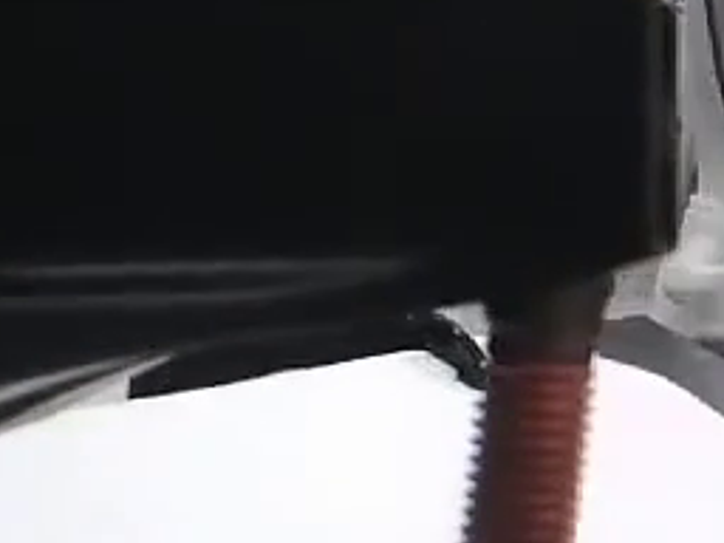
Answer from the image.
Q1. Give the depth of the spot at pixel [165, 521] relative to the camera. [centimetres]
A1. Around 59.1 centimetres

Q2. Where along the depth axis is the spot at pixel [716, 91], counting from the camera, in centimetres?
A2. Around 141.3 centimetres

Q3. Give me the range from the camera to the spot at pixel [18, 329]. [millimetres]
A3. Around 105 millimetres

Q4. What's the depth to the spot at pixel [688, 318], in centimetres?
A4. Around 151.8 centimetres

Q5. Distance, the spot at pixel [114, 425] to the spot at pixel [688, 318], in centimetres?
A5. Around 97.2 centimetres

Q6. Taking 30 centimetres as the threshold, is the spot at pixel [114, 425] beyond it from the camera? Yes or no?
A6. Yes

